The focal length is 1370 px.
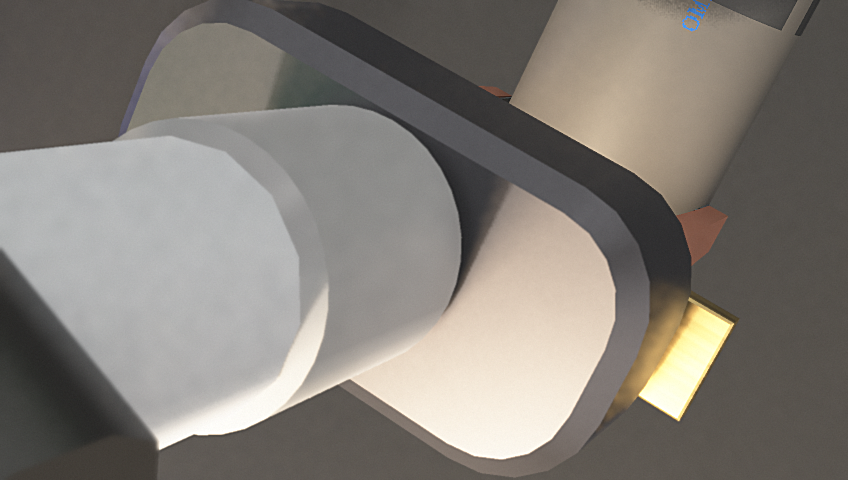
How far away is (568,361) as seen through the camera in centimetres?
22.6

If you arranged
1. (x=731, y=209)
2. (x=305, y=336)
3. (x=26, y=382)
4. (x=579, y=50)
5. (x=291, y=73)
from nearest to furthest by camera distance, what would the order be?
1. (x=26, y=382)
2. (x=305, y=336)
3. (x=291, y=73)
4. (x=579, y=50)
5. (x=731, y=209)

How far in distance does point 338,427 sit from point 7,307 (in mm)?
495

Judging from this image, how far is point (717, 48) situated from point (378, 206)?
0.16 m

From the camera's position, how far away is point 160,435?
16.7cm

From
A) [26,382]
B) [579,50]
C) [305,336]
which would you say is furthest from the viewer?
[579,50]

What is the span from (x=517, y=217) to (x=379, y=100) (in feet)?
0.10

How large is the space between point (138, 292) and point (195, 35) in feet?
0.34

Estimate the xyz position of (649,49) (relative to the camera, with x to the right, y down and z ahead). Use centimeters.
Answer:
(5.5, -4.6, 33.5)

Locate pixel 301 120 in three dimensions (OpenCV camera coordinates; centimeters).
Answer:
(-1.9, -1.8, 20.8)

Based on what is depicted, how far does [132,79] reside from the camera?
0.67 metres

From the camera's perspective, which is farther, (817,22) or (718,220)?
(817,22)

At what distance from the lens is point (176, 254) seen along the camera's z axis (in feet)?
0.53

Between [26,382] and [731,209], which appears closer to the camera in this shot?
[26,382]

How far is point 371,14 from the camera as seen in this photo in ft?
2.23

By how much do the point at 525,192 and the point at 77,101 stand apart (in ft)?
1.56

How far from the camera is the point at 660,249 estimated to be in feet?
0.77

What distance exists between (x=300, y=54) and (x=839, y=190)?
470 millimetres

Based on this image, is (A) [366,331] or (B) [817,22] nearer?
(A) [366,331]

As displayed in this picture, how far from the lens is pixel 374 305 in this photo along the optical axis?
7.91 inches

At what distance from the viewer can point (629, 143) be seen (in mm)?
342

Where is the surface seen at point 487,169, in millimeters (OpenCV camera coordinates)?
(11, -12, 228)

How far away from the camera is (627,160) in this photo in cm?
34.3
